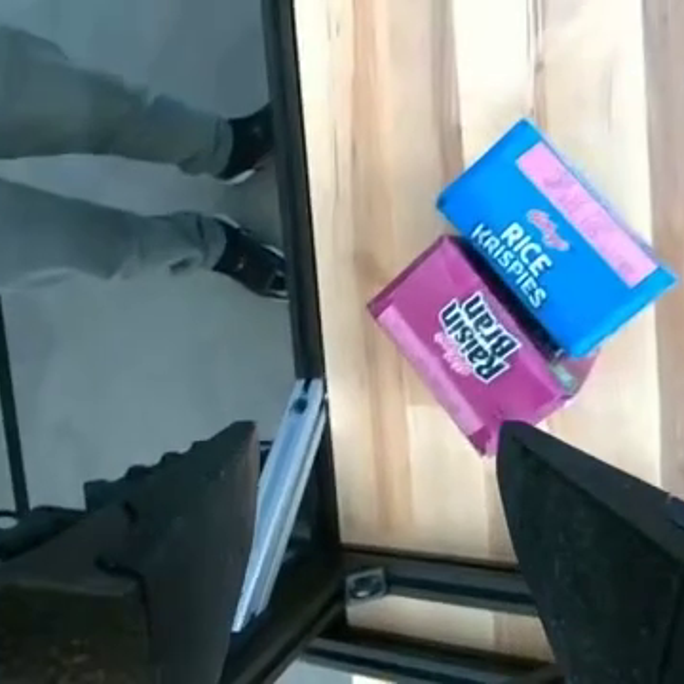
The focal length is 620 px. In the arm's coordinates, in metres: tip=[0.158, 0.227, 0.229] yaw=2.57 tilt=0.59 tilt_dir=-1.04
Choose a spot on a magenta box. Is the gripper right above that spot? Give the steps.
Magenta box: pixel (468, 342)
Going straight down, the gripper lands at: (525, 366)
Gap right in the image ≈ -0.019 m
Gap up in the image ≈ 0.007 m
Image right, in the arm's axes = (cos(yaw), sin(yaw)) = (cos(2.57), sin(2.57)) = (-0.841, 0.541)
Image up, in the arm's axes = (-sin(yaw), cos(yaw)) = (-0.541, -0.841)
Move = gap right * image right + gap up * image up = -0.019 * (-0.841, 0.541) + 0.007 * (-0.541, -0.841) = (0.012, -0.016) m
Target = tip + move = (0.158, 0.227) + (0.012, -0.016) = (0.170, 0.211) m
Distance to move = sqrt(0.012^2 + (-0.016)^2) = 0.02000 m
Lined up (within 0.02 m)? 0.02000 >= 0.02, so no
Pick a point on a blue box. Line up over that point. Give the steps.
Blue box: pixel (557, 236)
Going straight down, the gripper lands at: (525, 366)
Gap right in the image ≈ 0.009 m
Gap up in the image ≈ 0.043 m
Image right, in the arm's axes = (cos(yaw), sin(yaw)) = (cos(2.57), sin(2.57)) = (-0.841, 0.541)
Image up, in the arm's axes = (-sin(yaw), cos(yaw)) = (-0.541, -0.841)
Move = gap right * image right + gap up * image up = 0.009 * (-0.841, 0.541) + 0.043 * (-0.541, -0.841) = (-0.031, -0.031) m
Target = tip + move = (0.158, 0.227) + (-0.031, -0.031) = (0.127, 0.196) m
Distance to move = sqrt((-0.031)^2 + (-0.031)^2) = 0.044 m
Lined up before moving (within 0.02 m)? 0.044 >= 0.02, so no
